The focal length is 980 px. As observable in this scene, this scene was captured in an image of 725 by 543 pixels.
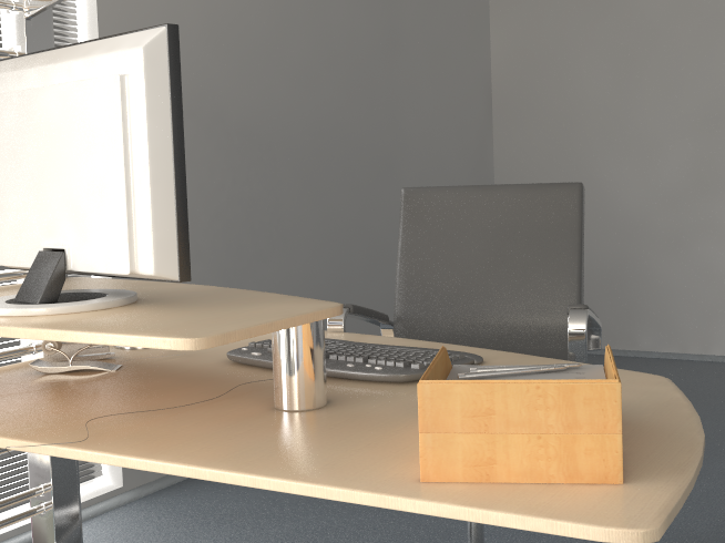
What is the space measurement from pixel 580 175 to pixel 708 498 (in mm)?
2813

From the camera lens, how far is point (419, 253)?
2.56 metres

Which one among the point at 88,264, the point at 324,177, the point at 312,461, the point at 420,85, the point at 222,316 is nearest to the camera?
the point at 312,461

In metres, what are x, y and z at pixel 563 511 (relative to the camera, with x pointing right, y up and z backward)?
(0.21, -0.24, -1.00)

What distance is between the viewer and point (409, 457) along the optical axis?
1.22m

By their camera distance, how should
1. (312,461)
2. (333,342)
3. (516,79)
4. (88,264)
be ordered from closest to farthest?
(312,461) → (88,264) → (333,342) → (516,79)

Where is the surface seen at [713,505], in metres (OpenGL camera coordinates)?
(1.11, -0.74, -3.08)

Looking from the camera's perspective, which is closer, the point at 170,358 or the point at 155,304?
the point at 155,304

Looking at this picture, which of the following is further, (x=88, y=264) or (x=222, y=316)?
(x=88, y=264)

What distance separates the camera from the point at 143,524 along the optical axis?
3196mm

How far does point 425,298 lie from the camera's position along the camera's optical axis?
2527 mm

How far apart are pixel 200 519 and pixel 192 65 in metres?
1.63

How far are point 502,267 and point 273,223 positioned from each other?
1792 mm

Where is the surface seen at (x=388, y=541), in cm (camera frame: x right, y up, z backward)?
(8, -80, -294)

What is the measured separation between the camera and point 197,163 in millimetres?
3711

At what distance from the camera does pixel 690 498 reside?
316cm

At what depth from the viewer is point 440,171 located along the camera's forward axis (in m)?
5.35

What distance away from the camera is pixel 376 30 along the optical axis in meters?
4.76

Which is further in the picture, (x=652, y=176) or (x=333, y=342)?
(x=652, y=176)

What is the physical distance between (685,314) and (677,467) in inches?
178

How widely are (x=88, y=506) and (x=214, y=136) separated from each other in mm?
1411

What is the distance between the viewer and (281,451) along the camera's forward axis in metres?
1.27

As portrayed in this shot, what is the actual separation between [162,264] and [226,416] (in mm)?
243
